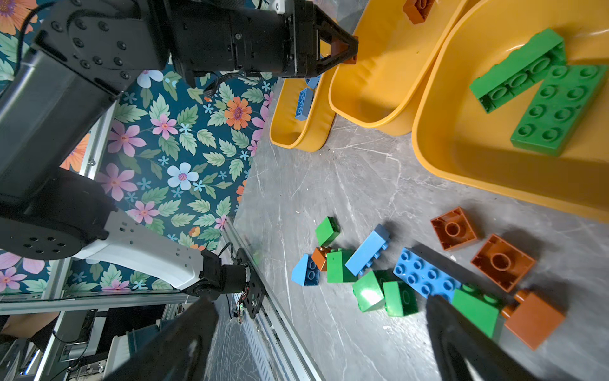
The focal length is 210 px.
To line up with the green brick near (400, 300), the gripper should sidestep right.
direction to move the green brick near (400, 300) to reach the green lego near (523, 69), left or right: right
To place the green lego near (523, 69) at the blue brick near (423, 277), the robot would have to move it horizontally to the left in the image.
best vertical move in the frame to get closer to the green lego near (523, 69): up
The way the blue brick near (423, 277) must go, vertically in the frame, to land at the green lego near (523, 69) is up.
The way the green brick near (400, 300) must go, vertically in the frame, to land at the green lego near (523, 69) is up.
